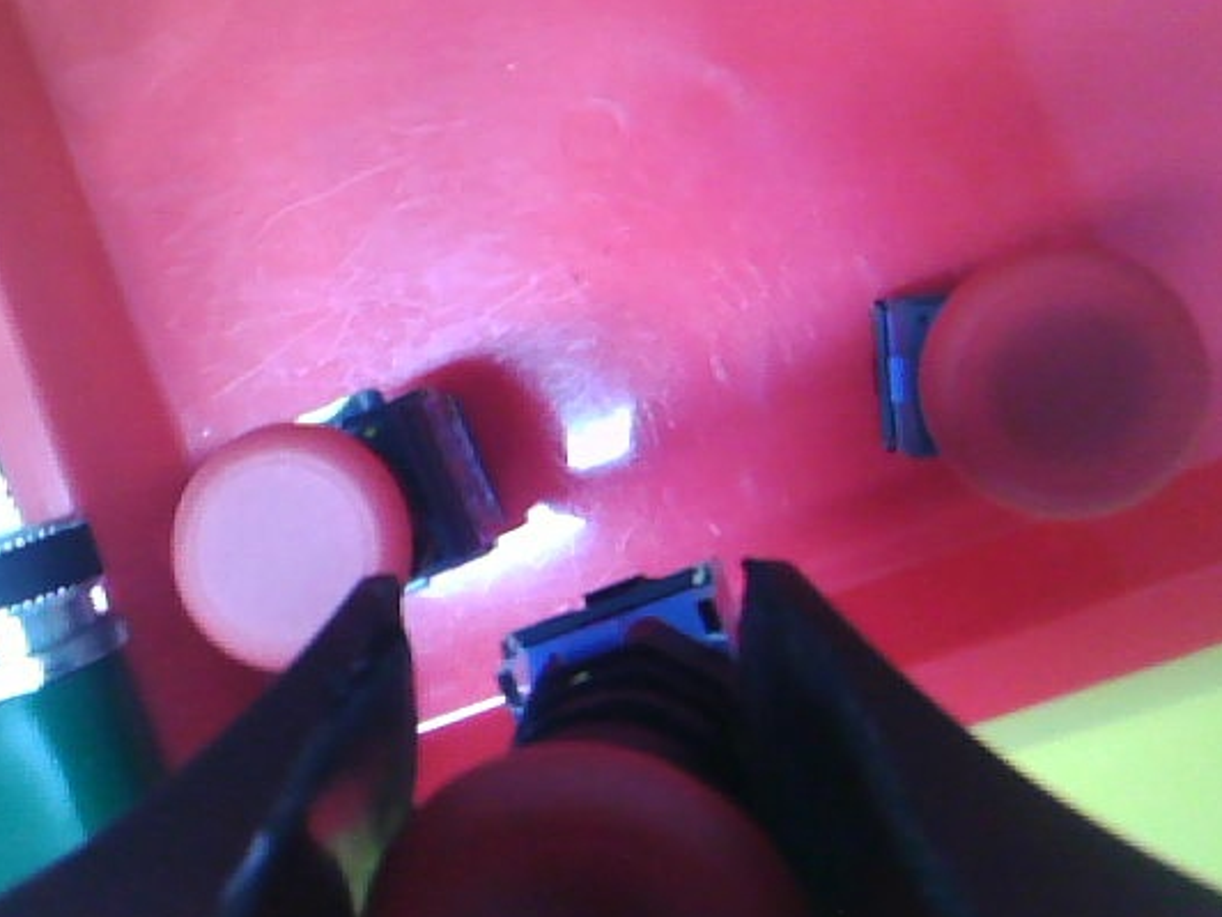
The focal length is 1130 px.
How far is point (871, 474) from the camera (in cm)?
23.8
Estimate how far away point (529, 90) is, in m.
0.248
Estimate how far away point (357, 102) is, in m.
0.254
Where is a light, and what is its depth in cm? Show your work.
Location: (598, 440)
Edge pixels: (567, 449), (633, 430)
Size in pixels = sqrt((633 - 567)^2 + (449 - 430)^2) = 69 px
Physical size ≈ 1.5 cm
Distance = focal length * physical size / size in pixels = 1130 * 1.5 / 69 = 24.6 cm
